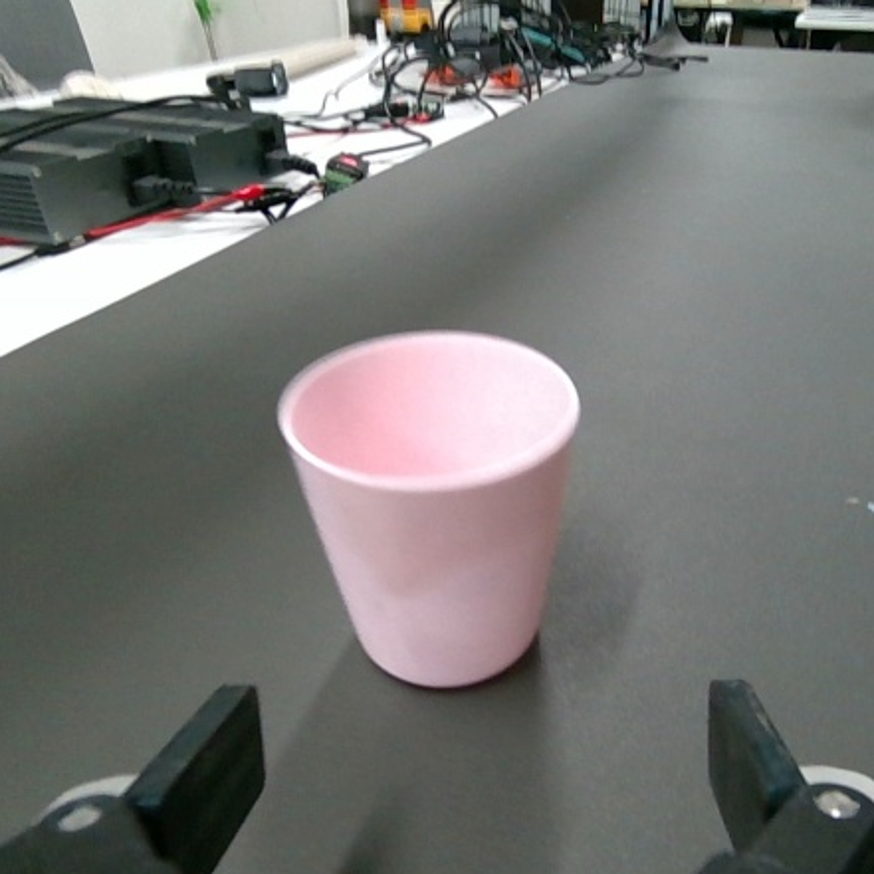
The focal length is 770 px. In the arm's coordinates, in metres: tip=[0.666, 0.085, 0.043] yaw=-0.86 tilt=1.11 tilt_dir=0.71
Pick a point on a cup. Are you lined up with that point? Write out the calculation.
Cup: at (427, 437)
Spot straight below the gripper: (497, 836)
Gap right in the picture: about -0.022 m
Gap up in the picture: about 0.097 m
Picture right, in the arm's axes = (cos(yaw), sin(yaw)) = (cos(-0.86), sin(-0.86)) = (0.652, -0.758)
Picture up, in the arm's axes = (-sin(yaw), cos(yaw)) = (0.758, 0.652)
Move = gap right * picture right + gap up * picture up = -0.022 * (0.652, -0.758) + 0.097 * (0.758, 0.652) = (0.059, 0.080) m
New position = tip + move = (0.666, 0.085) + (0.059, 0.080) = (0.725, 0.165) m
Distance to move = sqrt(0.059^2 + 0.080^2) = 0.099 m
Lined up (within 0.02 m)? 0.099 >= 0.02, so no
